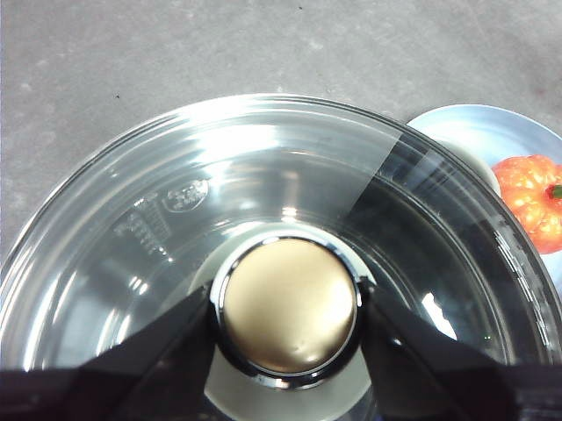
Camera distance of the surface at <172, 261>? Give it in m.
0.207 m.
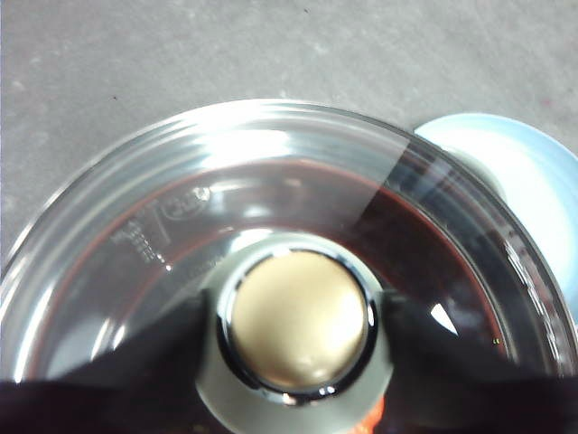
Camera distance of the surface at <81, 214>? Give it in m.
0.191 m.
